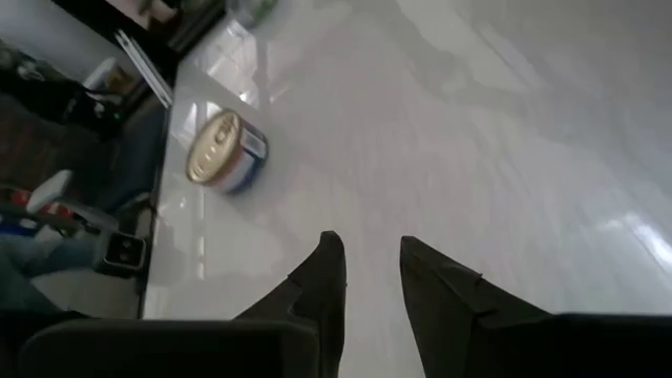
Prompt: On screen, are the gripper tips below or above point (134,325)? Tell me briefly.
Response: The gripper tips appear above point (134,325) in the photo.

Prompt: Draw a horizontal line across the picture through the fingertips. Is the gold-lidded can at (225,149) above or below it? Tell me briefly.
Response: In the picture, the gold-lidded can at (225,149) is above the fingertips.

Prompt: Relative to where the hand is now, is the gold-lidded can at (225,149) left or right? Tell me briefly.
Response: Left for the gold-lidded can at (225,149).

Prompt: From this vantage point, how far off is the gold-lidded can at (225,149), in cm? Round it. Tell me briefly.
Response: I'd estimate 33 cm.

